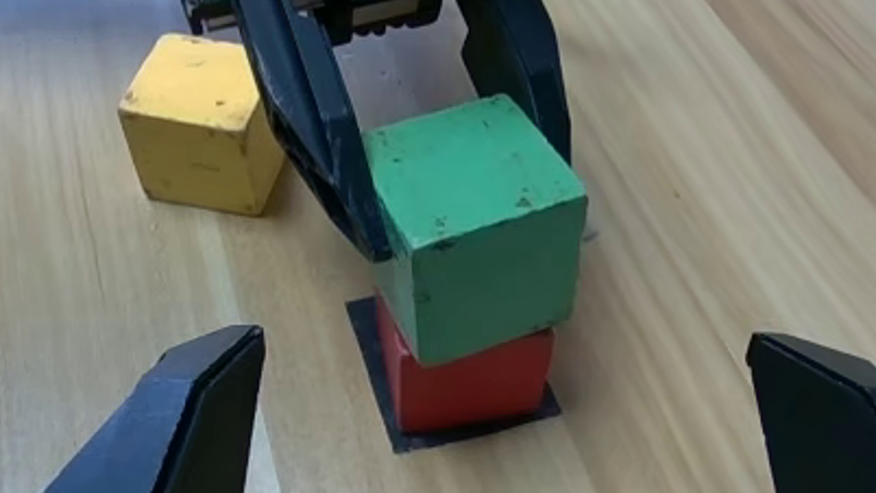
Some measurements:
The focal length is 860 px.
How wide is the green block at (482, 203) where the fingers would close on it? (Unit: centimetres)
4.2

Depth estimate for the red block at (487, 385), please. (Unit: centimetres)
22.3

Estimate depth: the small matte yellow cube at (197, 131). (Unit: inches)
9.7

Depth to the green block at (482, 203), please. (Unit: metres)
0.183

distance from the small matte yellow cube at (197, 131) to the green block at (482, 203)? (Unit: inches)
4.1

